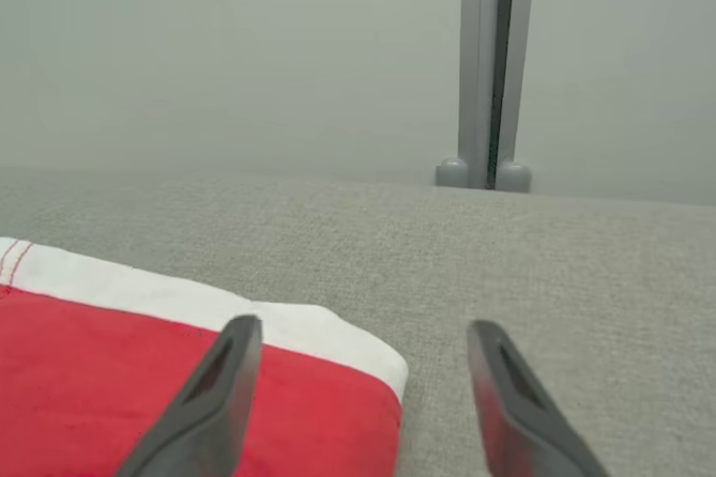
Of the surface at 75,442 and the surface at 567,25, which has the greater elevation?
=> surface at 75,442
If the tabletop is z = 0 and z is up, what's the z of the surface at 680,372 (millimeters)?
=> 0
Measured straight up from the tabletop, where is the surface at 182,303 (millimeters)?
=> 47
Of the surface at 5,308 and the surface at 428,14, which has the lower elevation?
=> surface at 428,14
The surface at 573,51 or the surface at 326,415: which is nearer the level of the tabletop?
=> surface at 573,51
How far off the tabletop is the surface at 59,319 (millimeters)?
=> 53
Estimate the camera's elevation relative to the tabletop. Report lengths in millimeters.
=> 156
